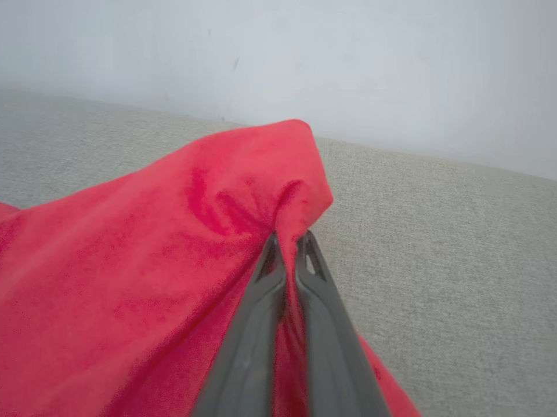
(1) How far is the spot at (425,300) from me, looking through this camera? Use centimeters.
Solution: 15.7 cm
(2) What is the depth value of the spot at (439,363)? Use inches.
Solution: 5.2 in
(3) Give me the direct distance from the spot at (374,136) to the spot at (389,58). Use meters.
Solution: 0.101 m
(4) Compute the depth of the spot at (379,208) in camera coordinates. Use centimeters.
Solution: 21.2 cm
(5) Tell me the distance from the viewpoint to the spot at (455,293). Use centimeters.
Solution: 16.0 cm
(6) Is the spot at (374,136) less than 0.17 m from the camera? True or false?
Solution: false
